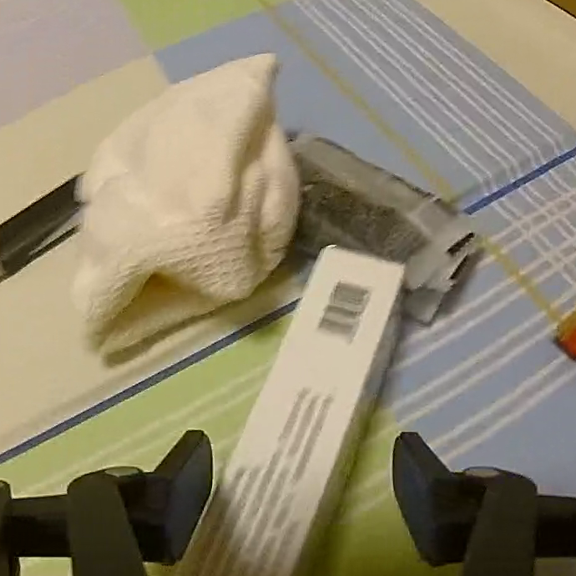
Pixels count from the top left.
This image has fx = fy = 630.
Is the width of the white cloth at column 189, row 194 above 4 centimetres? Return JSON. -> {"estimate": true}
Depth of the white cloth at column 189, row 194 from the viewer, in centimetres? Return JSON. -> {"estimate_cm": 18}
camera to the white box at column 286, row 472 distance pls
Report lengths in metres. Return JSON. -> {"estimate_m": 0.15}
